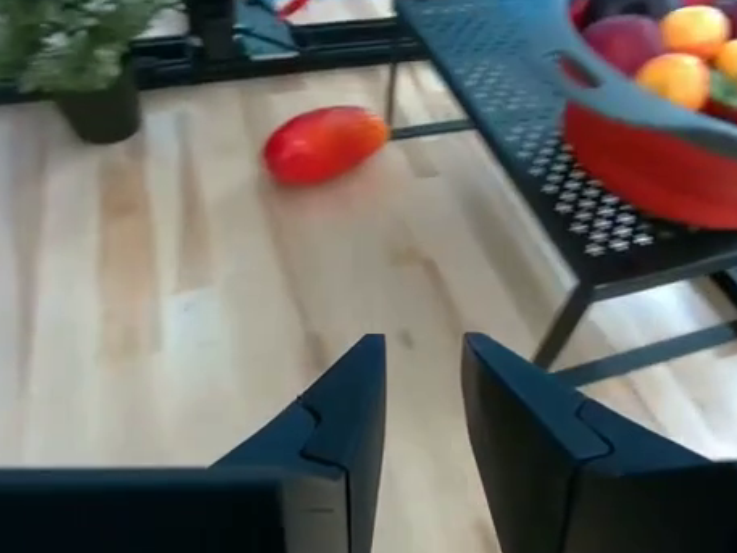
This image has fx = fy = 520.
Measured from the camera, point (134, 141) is 0.512 metres away.
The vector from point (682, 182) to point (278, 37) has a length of 0.477 metres.
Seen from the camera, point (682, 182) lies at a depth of 0.249 metres.
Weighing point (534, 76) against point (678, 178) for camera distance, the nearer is point (678, 178).
